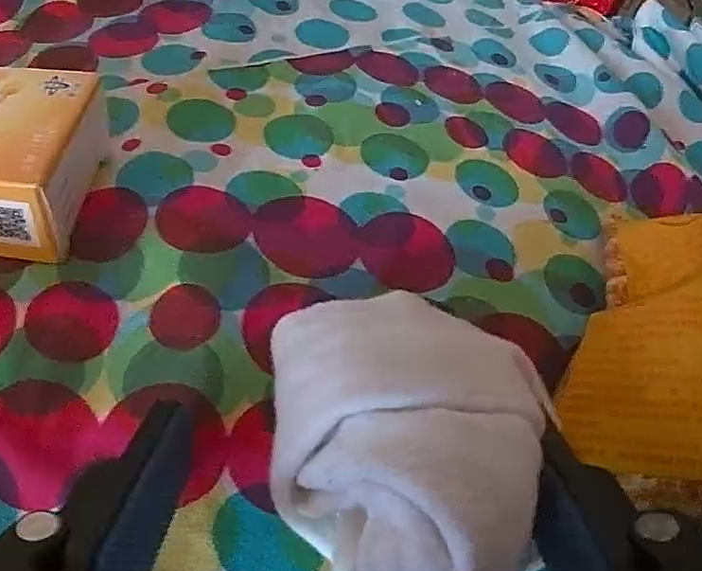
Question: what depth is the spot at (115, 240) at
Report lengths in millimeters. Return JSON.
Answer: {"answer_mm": 151}

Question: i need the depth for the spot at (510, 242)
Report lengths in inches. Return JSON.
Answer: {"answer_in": 7.2}

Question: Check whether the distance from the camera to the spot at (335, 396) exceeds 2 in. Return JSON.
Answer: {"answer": true}

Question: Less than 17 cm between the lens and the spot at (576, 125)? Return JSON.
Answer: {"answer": false}

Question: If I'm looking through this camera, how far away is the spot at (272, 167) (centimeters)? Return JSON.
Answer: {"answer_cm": 18.2}

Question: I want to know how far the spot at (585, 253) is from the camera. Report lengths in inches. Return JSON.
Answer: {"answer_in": 7.4}

